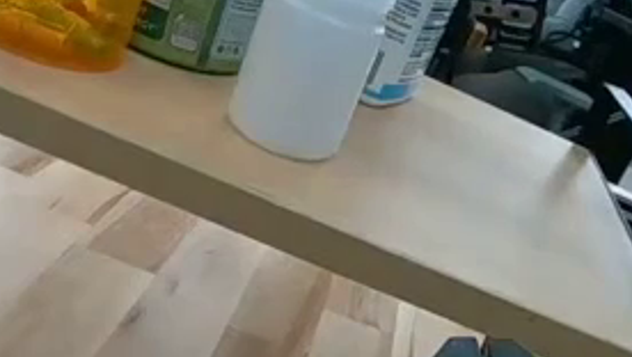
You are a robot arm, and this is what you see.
The actual distance between the surface at (243, 49) and the white bottle @ (307, 35) is close to 55 millimetres.
From the lens, the surface at (243, 49) is about 255 millimetres away.
Between the surface at (200, 74) and the surface at (253, 149), the one lying at greater depth is the surface at (200, 74).
Seen from the camera, the surface at (530, 14) lies at a depth of 554 millimetres.
The real-world distance between the surface at (511, 133) and the surface at (253, 149) is approximately 171 millimetres.
The distance from the camera to the white bottle @ (307, 35) is 205 millimetres.
